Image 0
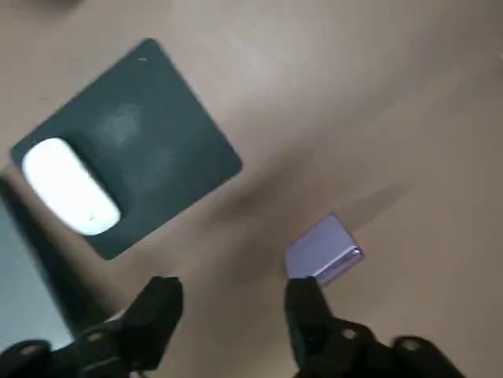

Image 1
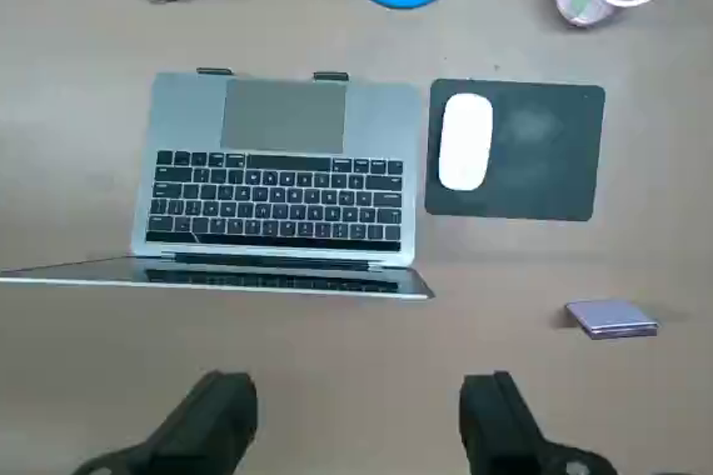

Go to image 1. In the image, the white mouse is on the right.
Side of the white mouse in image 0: left.
